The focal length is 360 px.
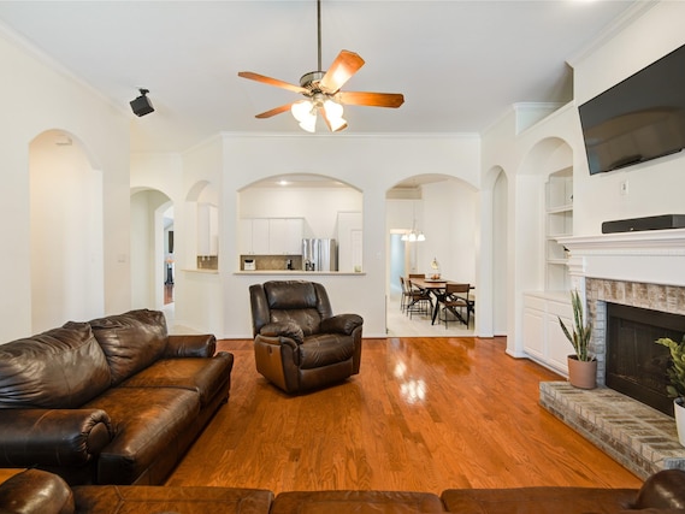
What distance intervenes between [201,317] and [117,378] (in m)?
3.83

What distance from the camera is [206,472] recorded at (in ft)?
7.26

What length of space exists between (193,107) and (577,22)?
4.13 metres

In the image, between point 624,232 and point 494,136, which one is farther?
point 494,136

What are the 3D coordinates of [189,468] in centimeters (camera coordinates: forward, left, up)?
(224, 97, -134)

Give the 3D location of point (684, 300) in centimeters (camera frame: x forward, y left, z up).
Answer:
(237, -228, -29)

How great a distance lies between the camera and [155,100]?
4309 millimetres

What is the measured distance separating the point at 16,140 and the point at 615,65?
5057 mm

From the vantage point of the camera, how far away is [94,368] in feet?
7.47

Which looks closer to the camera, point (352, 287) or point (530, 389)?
point (530, 389)

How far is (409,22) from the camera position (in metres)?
2.85

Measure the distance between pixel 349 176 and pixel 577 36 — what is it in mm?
3229

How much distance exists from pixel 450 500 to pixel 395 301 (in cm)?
881

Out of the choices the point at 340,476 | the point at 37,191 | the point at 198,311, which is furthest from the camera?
the point at 198,311

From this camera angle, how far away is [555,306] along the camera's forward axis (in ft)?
12.8

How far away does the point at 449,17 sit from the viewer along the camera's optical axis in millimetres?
2795

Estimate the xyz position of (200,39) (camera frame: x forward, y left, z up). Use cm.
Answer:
(307, 123, 188)

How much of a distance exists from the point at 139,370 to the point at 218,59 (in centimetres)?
287

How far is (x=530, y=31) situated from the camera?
299 cm

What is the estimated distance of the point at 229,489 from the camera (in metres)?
1.36

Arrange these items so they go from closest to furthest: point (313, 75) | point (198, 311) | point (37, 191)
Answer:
point (313, 75)
point (37, 191)
point (198, 311)

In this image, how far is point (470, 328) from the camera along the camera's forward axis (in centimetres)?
645
